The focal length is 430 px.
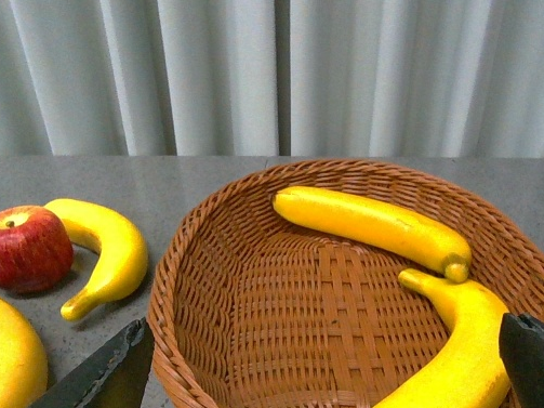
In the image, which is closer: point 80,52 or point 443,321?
point 443,321

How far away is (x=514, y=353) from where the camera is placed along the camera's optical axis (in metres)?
0.092

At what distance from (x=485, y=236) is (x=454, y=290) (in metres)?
0.065

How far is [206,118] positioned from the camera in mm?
652

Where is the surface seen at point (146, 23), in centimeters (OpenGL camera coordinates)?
(-17.2, 24.7, -60.5)

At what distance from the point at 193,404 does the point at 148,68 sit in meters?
0.545

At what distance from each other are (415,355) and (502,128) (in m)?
0.498

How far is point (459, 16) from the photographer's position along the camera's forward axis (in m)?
0.581

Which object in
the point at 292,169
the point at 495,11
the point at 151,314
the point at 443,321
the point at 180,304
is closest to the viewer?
the point at 151,314

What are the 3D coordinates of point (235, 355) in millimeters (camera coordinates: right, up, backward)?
(-24, -100, -279)

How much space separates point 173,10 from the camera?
22.47 inches

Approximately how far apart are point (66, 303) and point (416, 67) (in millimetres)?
536

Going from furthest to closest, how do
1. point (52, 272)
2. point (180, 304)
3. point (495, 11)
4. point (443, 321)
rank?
point (495, 11)
point (52, 272)
point (443, 321)
point (180, 304)

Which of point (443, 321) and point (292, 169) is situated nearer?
point (443, 321)

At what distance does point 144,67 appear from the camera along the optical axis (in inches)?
24.47

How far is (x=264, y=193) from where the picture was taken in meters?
0.409

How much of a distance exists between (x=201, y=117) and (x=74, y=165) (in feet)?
0.643

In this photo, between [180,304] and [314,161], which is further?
[314,161]

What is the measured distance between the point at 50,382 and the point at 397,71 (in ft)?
1.767

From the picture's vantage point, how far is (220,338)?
28.7 cm

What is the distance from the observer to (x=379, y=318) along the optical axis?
0.311 metres

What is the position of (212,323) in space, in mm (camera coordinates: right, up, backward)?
(-41, -82, -293)

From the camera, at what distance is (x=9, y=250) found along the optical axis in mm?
331
